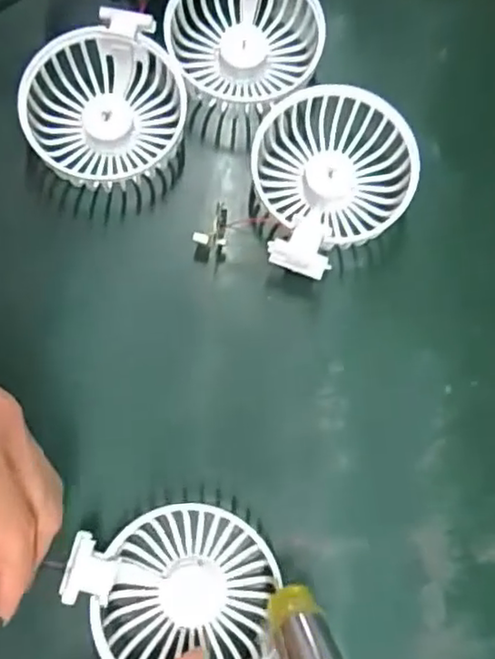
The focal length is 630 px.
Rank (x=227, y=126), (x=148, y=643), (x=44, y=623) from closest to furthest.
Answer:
(x=148, y=643)
(x=44, y=623)
(x=227, y=126)

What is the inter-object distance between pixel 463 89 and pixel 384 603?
296 mm

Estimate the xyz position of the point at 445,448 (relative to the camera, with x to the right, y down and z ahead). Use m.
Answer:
(0.107, 0.065, 0.344)

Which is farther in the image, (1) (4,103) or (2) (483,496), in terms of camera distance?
(1) (4,103)

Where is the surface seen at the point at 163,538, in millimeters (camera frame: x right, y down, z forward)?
(-43, 108, 325)

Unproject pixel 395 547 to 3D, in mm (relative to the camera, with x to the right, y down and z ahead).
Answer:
(78, 115, 335)

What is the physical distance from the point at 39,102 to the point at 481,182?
0.261 m

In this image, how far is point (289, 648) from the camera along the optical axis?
0.263 metres

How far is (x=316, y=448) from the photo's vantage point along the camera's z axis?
342 millimetres

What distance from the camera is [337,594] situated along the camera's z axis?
0.330m

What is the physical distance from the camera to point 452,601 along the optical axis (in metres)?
0.333

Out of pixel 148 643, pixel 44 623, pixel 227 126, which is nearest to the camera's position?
pixel 148 643

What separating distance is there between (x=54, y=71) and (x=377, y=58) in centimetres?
19.2

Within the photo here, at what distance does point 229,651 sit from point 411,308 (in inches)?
8.09

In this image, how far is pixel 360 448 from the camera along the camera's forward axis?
1.121 feet

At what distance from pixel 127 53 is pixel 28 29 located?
60 mm

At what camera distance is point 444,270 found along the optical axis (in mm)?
366

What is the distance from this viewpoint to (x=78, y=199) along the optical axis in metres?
0.361

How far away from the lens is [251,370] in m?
0.353

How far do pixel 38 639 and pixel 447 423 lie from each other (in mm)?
251

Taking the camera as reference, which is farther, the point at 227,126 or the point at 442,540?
the point at 227,126

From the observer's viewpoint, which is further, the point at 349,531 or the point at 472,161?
the point at 472,161

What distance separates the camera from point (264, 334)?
358 mm
